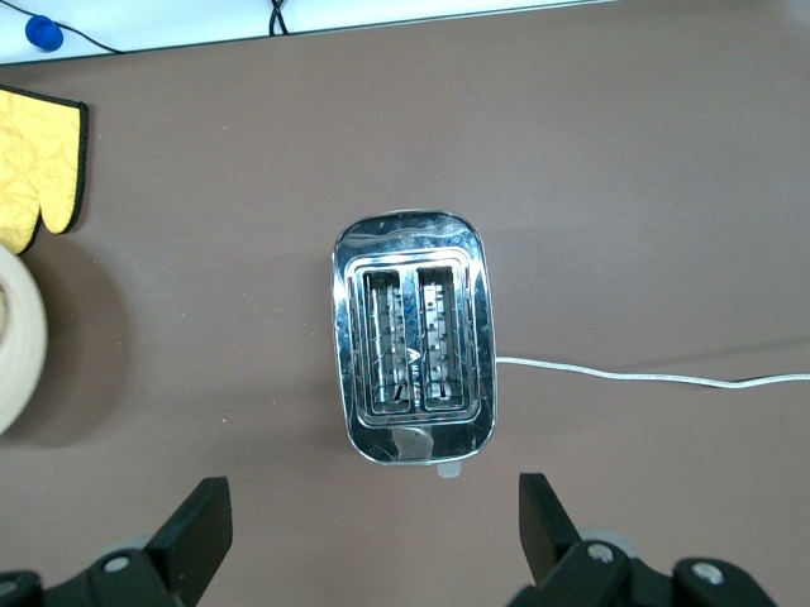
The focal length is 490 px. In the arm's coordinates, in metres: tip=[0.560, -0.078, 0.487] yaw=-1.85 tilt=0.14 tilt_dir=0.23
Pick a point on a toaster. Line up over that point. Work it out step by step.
Toaster: at (415, 339)
Spot straight below the gripper: (416, 368)
Offset right in the image ≈ 0.000 m
Offset up in the image ≈ 0.028 m
Image right, in the arm's axes = (cos(yaw), sin(yaw)) = (cos(-1.85), sin(-1.85)) = (-0.276, -0.961)
Image up, in the arm's axes = (-sin(yaw), cos(yaw)) = (0.961, -0.276)
Move = offset right × image right + offset up × image up = 0.000 × (-0.276, -0.961) + 0.028 × (0.961, -0.276) = (0.027, -0.008) m
Goal = tip + move = (0.560, -0.078) + (0.027, -0.008) = (0.587, -0.086) m
Distance to move = √(0.027² + (-0.008)²) = 0.028 m
Lined up to begin with (within 0.02 m)? 0.028 ≥ 0.02, so no
